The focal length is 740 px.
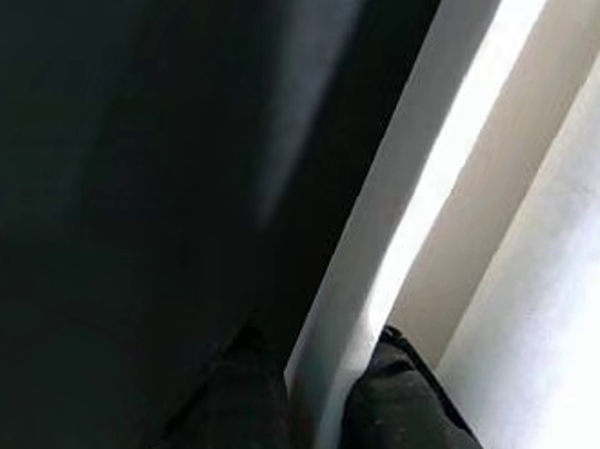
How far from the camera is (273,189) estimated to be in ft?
0.38

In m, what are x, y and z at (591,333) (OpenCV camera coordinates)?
(0.039, 0.015, 0.101)

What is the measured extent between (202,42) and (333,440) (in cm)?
6.3

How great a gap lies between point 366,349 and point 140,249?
0.159 feet

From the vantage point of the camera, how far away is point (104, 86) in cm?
11.0

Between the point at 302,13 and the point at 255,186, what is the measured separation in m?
0.03

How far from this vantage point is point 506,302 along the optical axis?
0.329 ft

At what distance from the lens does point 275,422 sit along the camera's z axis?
71mm

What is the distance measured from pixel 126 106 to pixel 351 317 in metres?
0.05

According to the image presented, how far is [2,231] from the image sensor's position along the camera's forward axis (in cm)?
11.1

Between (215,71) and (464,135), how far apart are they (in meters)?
0.05

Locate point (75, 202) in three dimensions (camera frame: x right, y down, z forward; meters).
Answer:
(-0.035, -0.003, 0.112)

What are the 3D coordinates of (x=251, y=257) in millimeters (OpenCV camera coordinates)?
(-8, 5, 115)

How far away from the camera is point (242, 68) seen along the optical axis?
0.369 ft

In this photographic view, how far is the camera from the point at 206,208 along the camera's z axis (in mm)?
114

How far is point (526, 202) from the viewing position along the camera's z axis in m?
0.10

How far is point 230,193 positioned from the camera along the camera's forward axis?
0.11 metres
